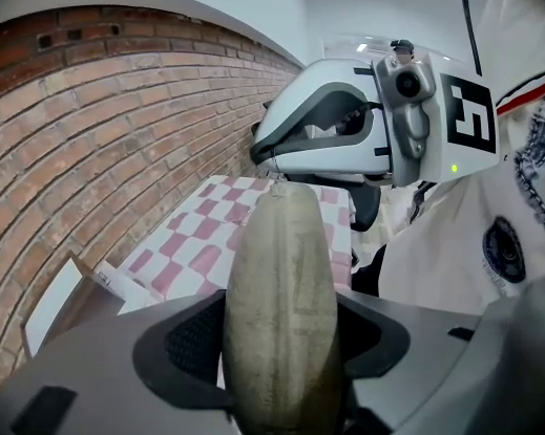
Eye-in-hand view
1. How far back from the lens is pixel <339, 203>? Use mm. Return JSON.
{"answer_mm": 495}
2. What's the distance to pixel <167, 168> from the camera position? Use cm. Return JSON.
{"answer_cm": 48.2}
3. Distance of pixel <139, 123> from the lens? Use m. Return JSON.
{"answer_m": 0.341}
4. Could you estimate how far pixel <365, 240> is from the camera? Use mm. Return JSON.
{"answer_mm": 1126}
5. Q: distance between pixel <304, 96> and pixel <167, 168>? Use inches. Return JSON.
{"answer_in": 22.1}
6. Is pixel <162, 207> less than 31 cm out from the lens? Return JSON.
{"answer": false}
